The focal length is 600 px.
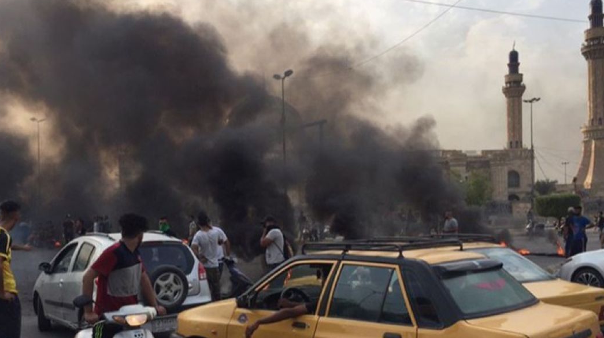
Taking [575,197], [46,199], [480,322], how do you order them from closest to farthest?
[480,322]
[46,199]
[575,197]

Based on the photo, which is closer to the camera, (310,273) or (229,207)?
(310,273)

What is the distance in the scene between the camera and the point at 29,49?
24.1 metres

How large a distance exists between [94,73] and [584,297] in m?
21.7

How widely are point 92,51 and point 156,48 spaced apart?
8.10ft

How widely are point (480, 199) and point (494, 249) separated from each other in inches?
2381

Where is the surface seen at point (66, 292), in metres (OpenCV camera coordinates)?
(-2.79, 1.47, 7.05)

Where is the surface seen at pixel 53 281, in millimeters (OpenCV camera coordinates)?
(-3102, 1407, 7413)

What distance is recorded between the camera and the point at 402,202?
25558 mm

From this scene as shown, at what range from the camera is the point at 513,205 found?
66936 mm

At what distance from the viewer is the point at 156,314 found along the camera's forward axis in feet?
13.3

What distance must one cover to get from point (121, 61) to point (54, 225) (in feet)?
27.7

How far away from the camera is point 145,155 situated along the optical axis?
78.7ft

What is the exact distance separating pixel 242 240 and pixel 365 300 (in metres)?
16.8

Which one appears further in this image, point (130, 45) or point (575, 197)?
point (575, 197)

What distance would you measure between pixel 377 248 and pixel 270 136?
64.2 feet

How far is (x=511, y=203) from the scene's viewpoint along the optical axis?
2558 inches

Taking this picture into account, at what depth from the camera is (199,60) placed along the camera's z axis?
79.3ft

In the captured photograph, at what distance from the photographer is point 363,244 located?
15.0 feet

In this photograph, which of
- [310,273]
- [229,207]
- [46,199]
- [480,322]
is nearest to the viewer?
[480,322]

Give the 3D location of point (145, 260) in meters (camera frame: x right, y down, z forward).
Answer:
(-1.76, 1.03, 6.70)

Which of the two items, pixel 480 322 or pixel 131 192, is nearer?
pixel 480 322

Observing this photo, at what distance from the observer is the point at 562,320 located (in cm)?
387
